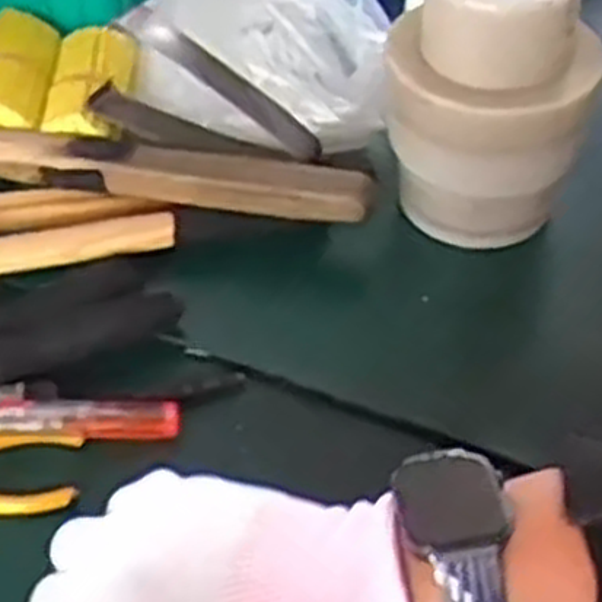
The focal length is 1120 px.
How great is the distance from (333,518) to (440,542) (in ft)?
0.179

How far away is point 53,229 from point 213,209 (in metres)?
0.088

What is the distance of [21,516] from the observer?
1.666 ft

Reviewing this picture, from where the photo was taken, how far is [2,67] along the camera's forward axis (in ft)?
2.316

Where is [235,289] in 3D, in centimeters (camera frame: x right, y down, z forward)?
(-3.5, -0.6, 60.1)

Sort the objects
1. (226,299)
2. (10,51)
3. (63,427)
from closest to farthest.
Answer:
(63,427) < (226,299) < (10,51)

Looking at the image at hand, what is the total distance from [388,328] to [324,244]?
0.065m

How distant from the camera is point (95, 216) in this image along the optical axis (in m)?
0.627

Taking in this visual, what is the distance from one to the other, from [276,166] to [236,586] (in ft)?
0.954

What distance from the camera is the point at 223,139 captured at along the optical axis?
0.654m

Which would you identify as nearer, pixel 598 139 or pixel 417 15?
pixel 417 15

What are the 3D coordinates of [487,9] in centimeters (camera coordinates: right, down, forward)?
(8.9, -13.9, 52.9)

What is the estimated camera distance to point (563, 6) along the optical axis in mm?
528

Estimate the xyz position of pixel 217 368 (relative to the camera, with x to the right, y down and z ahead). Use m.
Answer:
(-0.042, 0.034, 0.565)

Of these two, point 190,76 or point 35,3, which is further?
point 35,3

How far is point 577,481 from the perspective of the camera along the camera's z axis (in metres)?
0.376

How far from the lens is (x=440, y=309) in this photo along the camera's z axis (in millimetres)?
614

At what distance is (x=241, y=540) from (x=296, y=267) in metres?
0.260

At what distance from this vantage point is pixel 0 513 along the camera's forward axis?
50.9 centimetres

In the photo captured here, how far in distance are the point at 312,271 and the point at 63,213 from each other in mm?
142

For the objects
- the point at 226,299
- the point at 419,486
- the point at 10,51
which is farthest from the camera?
the point at 10,51

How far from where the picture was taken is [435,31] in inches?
21.64

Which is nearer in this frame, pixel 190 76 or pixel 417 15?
pixel 417 15
